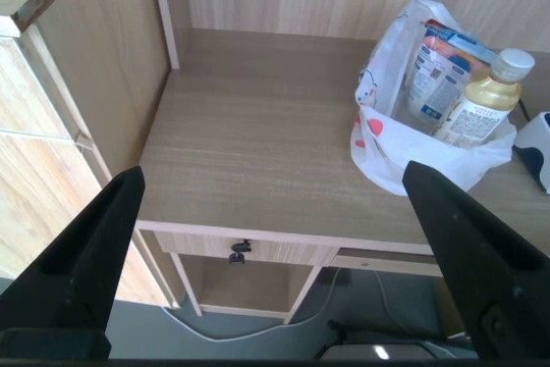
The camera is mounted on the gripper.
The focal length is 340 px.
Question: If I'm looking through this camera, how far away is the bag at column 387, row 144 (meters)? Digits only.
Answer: 0.465

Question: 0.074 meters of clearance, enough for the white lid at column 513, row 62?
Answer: Yes.

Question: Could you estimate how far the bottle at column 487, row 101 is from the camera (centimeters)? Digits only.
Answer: 41.8

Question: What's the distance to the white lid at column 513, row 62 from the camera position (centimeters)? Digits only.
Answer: 38.6

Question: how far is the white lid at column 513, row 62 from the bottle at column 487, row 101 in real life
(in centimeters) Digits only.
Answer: 4.9

